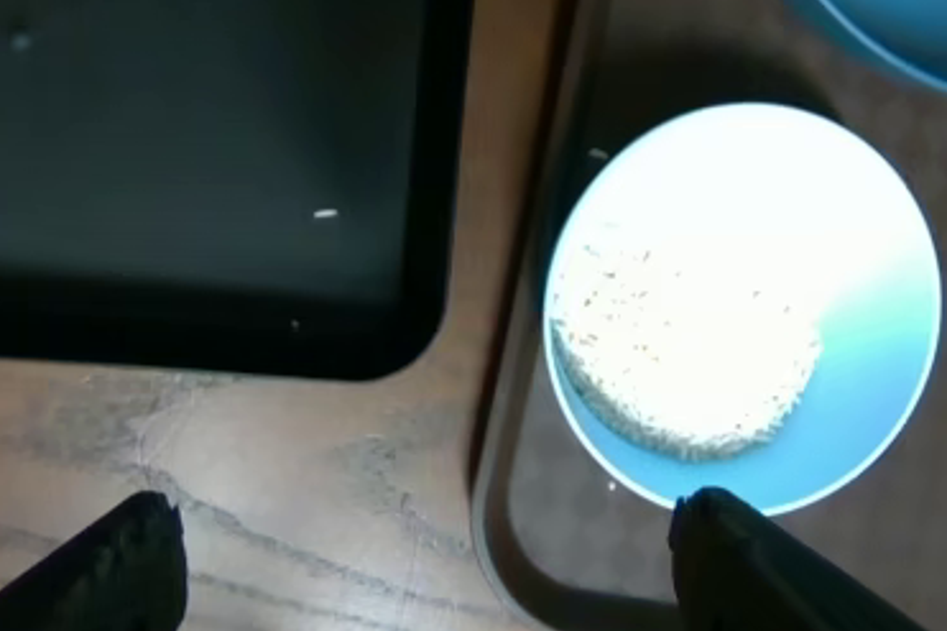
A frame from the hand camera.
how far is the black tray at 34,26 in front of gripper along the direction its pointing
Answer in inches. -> 7.3
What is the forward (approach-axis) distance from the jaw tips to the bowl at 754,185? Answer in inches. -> 6.8
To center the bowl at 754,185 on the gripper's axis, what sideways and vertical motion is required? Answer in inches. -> right: 4.1 and down: 1.1
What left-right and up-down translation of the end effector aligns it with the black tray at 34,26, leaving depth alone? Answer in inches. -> left: 4.7 and up: 0.8
